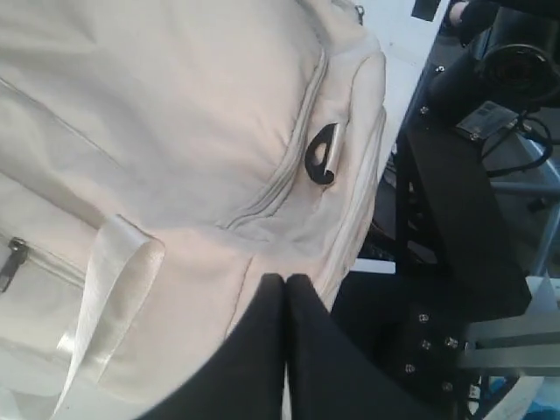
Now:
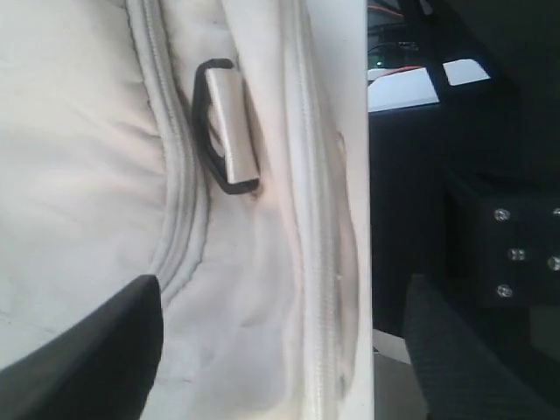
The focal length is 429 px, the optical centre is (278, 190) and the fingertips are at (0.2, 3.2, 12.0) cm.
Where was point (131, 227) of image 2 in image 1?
[242, 185]
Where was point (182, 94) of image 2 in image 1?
[306, 134]
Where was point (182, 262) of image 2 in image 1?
[264, 209]
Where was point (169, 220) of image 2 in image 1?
[267, 188]
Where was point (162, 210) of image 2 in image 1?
[265, 183]
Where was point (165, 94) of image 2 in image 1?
[302, 130]
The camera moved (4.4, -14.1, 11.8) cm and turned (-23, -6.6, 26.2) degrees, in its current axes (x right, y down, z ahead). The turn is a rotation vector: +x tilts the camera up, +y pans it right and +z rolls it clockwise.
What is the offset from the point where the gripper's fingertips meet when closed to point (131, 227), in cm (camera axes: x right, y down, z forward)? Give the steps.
Match in image 1: (242, 185)
Lens distortion: small
With the camera's turn undone = (242, 185) rotated by (23, 6.6, -26.2) degrees = (250, 16)
Shift in y = 16 − 227 = -211 px
Pixels from centre = 16 − 190 = -174 px
Depth = (focal length × move down − pixels from centre × move ahead) / shift = (429 × (-14.1) − (-174) × 11.8) / (-211) = (-6048.9 − (-2053.2)) / (-211) = -3995.7 / (-211) = 18.9 cm
Right of the camera = (x − centre x) × depth / focal length = (131 − 278) × 18.9 / 429 = -6.5 cm
Down from the camera = (y − centre y) × depth / focal length = (227 − 190) × 18.9 / 429 = 1.6 cm
Offset = (right, down, depth) − fingertips = (-6.5, 1.6, 18.9) − (0.2, 3.2, 12.0) = (-6.7, -1.6, 6.9) cm
Between the fingers? no
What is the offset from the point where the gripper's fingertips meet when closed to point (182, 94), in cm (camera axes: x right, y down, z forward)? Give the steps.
Match in image 1: (306, 134)
Lens distortion: small
With the camera's turn undone = (306, 134) rotated by (23, 6.6, -26.2) degrees = (287, -78)
Shift in y = -78 − 94 = -172 px
Pixels from centre = -78 − 190 = -268 px
Depth = (focal length × move down − pixels from centre × move ahead) / shift = (429 × (-14.1) − (-268) × 11.8) / (-172) = (-6048.9 − (-3162.4)) / (-172) = -2886.5 / (-172) = 16.8 cm
Right of the camera = (x − centre x) × depth / focal length = (182 − 278) × 16.8 / 429 = -3.8 cm
Down from the camera = (y − centre y) × depth / focal length = (94 − 190) × 16.8 / 429 = -3.8 cm
Offset = (right, down, depth) − fingertips = (-3.8, -3.8, 16.8) − (0.2, 3.2, 12.0) = (-4.0, -7.0, 4.8) cm
Between the fingers? no
